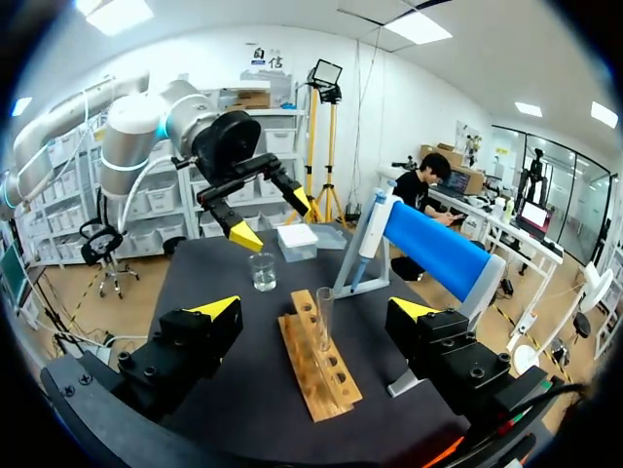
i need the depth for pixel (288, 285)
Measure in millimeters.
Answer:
Pixel (288, 285) appears at a camera distance of 530 millimeters.
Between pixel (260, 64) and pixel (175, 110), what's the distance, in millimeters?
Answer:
Pixel (260, 64) and pixel (175, 110) are 2255 millimeters apart.
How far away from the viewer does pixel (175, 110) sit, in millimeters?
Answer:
Pixel (175, 110) sits 233 millimeters from the camera.
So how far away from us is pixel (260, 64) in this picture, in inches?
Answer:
Looking through the camera, pixel (260, 64) is about 67.8 inches away.
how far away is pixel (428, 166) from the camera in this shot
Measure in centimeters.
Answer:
From where the picture was taken, pixel (428, 166) is about 134.4 centimeters away.
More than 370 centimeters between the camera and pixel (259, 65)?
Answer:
No
